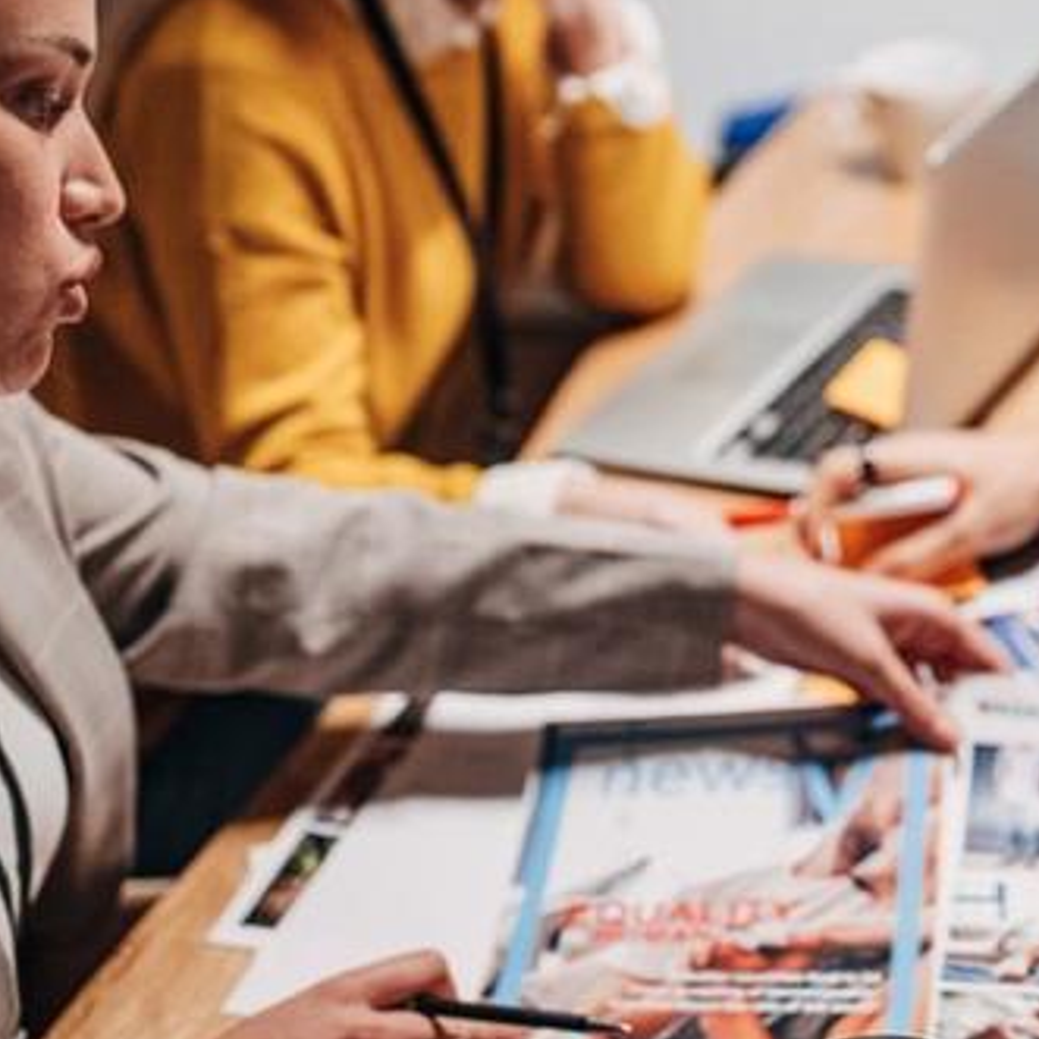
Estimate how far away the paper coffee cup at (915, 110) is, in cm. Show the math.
Endpoints: (975, 50), (878, 169)
Real size ~ 14.0 cm
Size in pixels = sqrt((975 - 878)**2 + (169 - 50)**2) = 154 px
Focal length ~ 2390 px
Distance from the camera = focal length * real size / size in pixels = 2390 * 14.0 / 154 = 217.3 cm
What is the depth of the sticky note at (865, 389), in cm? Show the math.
Endpoints: (874, 339), (874, 428)
Real size ~ 6.8 cm
Size in pixels = 428 - 339 = 89 px
Distance from the camera = focal length * real size / size in pixels = 2390 * 6.8 / 89 = 182.6 cm
